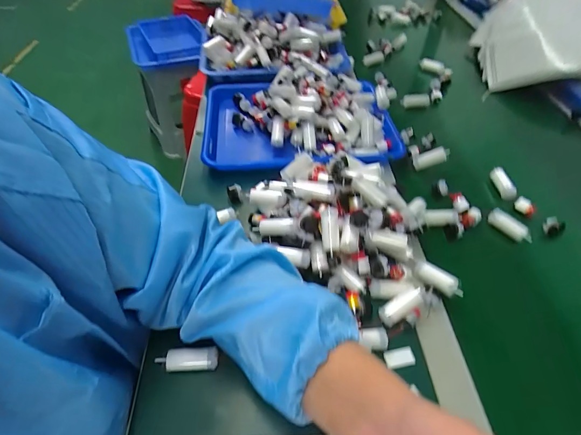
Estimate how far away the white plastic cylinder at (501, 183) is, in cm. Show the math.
Opposite edges: (494, 168), (513, 200)
Actual span ~ 5.8 cm
Apparent span = sqrt((513 - 494)**2 + (200 - 168)**2) = 37 px
Focal length ~ 340 px
Distance = focal length * actual span / apparent span = 340 * 5.8 / 37 = 53.3 cm
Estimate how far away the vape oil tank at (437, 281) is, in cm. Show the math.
Opposite edges: (414, 265), (462, 294)
Actual span ~ 6.6 cm
Apparent span = sqrt((462 - 414)**2 + (294 - 265)**2) = 56 px
Distance = focal length * actual span / apparent span = 340 * 6.6 / 56 = 40.1 cm
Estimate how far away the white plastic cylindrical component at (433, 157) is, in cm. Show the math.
Opposite edges: (412, 164), (449, 151)
Actual span ~ 6.4 cm
Apparent span = sqrt((449 - 412)**2 + (164 - 151)**2) = 39 px
Distance = focal length * actual span / apparent span = 340 * 6.4 / 39 = 55.8 cm
